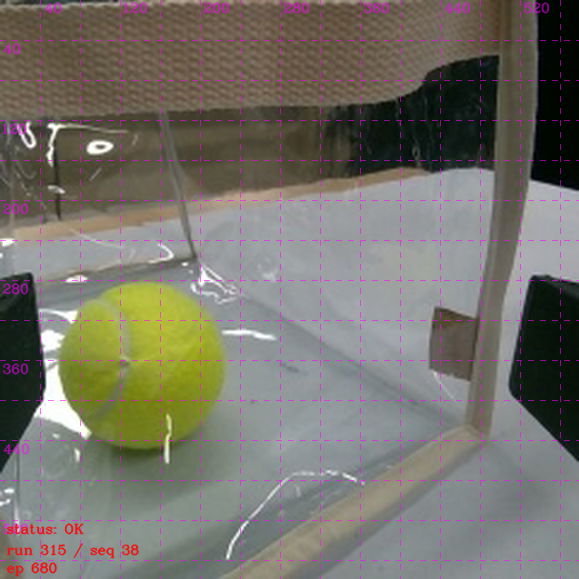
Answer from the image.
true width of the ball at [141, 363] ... 3 inches.
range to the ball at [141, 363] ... 8 inches.
